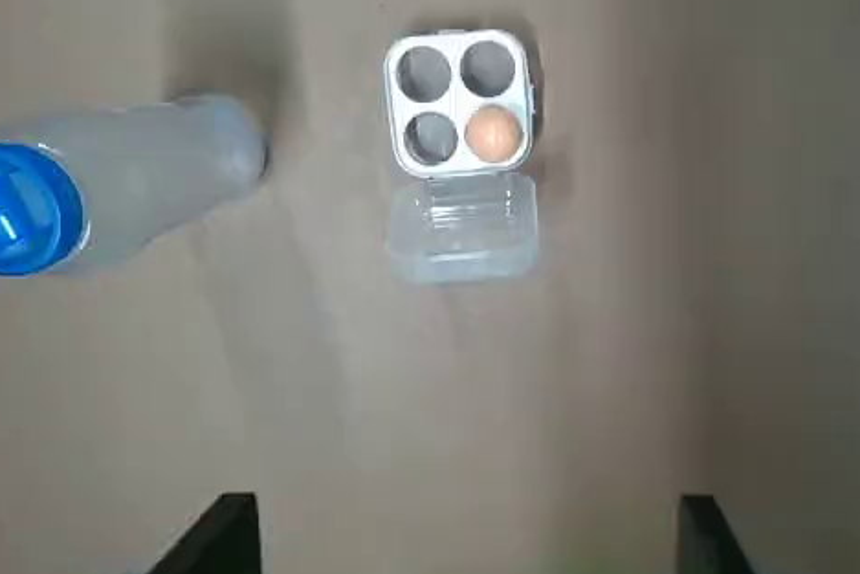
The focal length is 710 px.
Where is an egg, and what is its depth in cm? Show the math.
Pixel: (494, 134)
Edges: (474, 154), (515, 113)
Span in pixels = sqrt((515 - 474)^2 + (154 - 113)^2) = 58 px
True span: about 4.3 cm
Depth = focal length * true span / span in pixels = 710 * 4.3 / 58 = 52.6 cm
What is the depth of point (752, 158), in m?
0.563
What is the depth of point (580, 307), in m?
0.600
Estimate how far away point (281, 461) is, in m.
0.644
